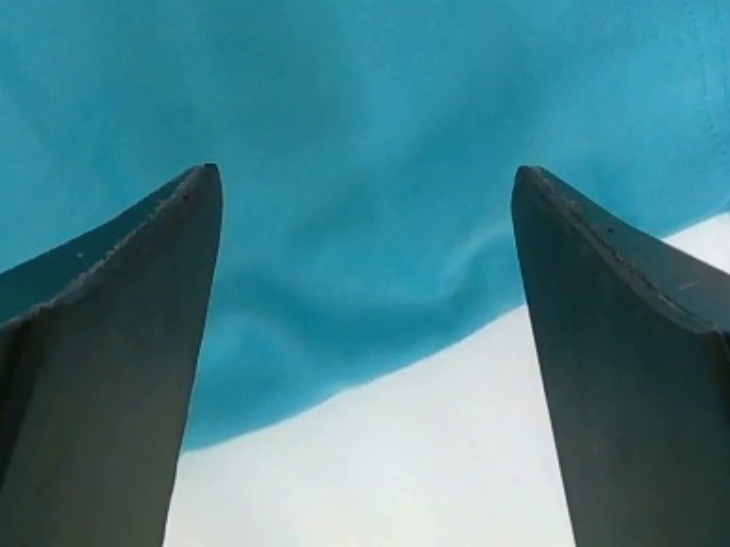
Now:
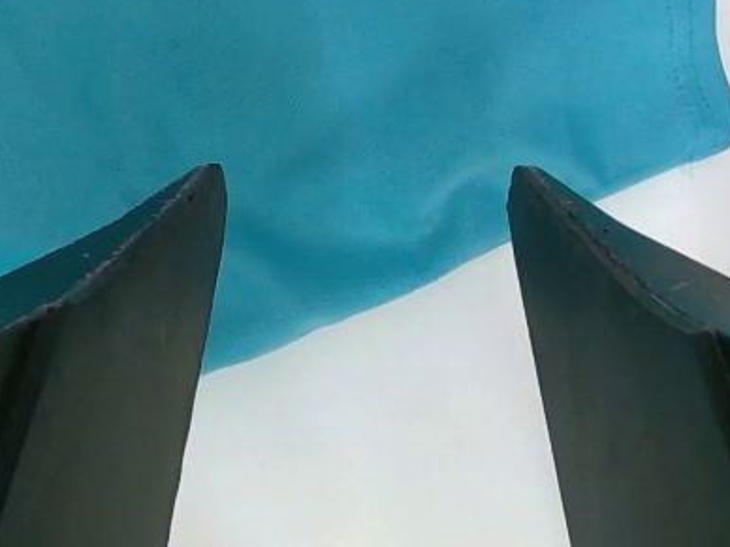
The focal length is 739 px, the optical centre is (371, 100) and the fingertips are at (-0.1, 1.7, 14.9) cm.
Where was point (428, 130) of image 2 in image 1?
[449, 188]
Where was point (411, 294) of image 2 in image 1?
[437, 354]
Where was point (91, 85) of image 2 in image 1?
[109, 154]
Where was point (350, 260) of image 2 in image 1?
[374, 322]
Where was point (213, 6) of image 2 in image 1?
[228, 71]
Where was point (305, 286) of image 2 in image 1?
[329, 350]
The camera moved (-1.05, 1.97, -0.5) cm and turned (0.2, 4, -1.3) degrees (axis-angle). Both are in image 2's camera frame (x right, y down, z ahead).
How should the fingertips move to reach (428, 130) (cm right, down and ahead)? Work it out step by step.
Same point in image 1: (449, 188)
Lens distortion: small
Without the rotation = (449, 188) rotated by (-0.2, -4, 1.3) degrees = (395, 191)
Parallax in y = 191 - 130 = 61 px
Pixels from centre = 191 - 100 = 91 px
Depth = (focal length · move down - pixels from centre · move ahead) / parallax = (739 · 1.97 - 91 · (-0.5)) / 61 = (1455.83 - (-45.5)) / 61 = 1501.33 / 61 = 24.6 cm
Right of the camera = (x - centre x) · depth / focal length = (428 - 371) · 24.6 / 739 = 1.9 cm
Down from the camera = (y - centre y) · depth / focal length = (130 - 100) · 24.6 / 739 = 1.0 cm
Offset = (right, down, depth) - fingertips = (1.9, 1.0, 24.6) - (-0.1, 1.7, 14.9) = (2.0, -0.7, 9.7) cm
Is that point where the fingertips would close? no
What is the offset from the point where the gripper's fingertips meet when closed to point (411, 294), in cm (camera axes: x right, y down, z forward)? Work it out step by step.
Same point in image 1: (437, 354)
Lens distortion: small
Without the rotation = (437, 354) rotated by (-0.2, -4, 1.3) degrees = (380, 357)
Parallax in y = 357 - 294 = 63 px
Pixels from centre = 357 - 100 = 257 px
Depth = (focal length · move down - pixels from centre · move ahead) / parallax = (739 · 1.97 - 257 · (-0.5)) / 63 = (1455.83 - (-128.5)) / 63 = 1584.33 / 63 = 25.1 cm
Right of the camera = (x - centre x) · depth / focal length = (411 - 371) · 25.1 / 739 = 1.4 cm
Down from the camera = (y - centre y) · depth / focal length = (294 - 100) · 25.1 / 739 = 6.6 cm
Offset = (right, down, depth) - fingertips = (1.4, 6.6, 25.1) - (-0.1, 1.7, 14.9) = (1.5, 4.9, 10.2) cm
Is that point where the fingertips would close? no
